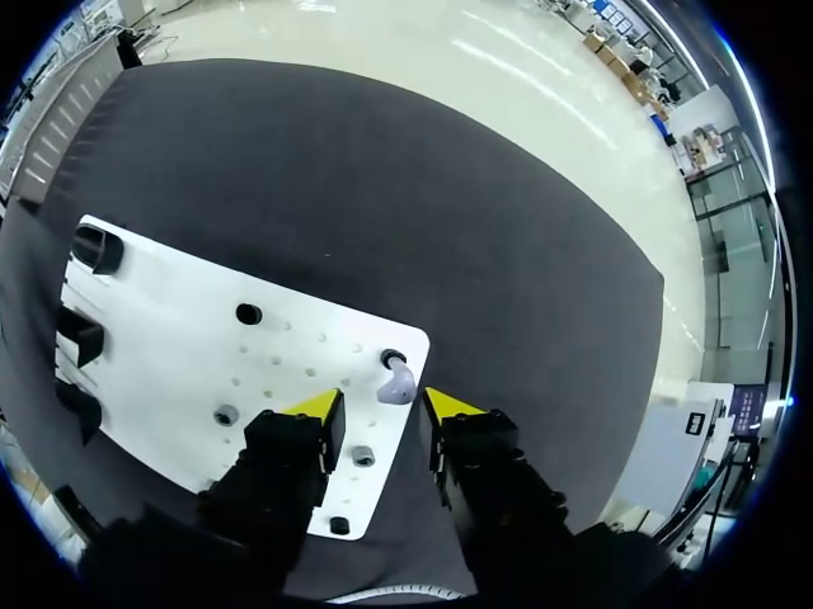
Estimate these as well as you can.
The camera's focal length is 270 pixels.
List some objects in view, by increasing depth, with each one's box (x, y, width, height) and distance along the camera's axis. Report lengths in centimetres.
- grey plastic knob: [377, 350, 40, 55]; 11.1 cm
- white pegboard: [56, 216, 373, 324]; 12.3 cm

